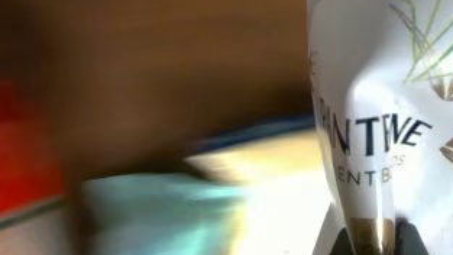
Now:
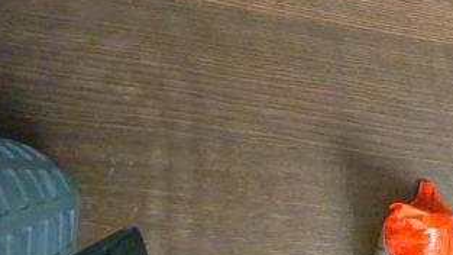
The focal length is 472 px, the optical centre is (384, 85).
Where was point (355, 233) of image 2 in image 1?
out of view
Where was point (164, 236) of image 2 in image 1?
out of view
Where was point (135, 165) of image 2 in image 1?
out of view
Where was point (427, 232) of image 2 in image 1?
out of view
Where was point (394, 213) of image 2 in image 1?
out of view
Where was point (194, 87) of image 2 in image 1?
out of view
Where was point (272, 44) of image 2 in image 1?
out of view
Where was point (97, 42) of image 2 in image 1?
out of view
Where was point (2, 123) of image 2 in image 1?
out of view
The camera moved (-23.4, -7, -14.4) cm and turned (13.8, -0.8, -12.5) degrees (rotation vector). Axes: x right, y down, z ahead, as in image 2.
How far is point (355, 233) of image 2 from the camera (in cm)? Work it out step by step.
Match in image 1: out of view, so can't triangulate
Depth by eye ~ 38.3 cm
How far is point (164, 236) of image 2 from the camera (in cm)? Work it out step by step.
Match in image 1: out of view, so can't triangulate
Depth by eye ~ 35.2 cm
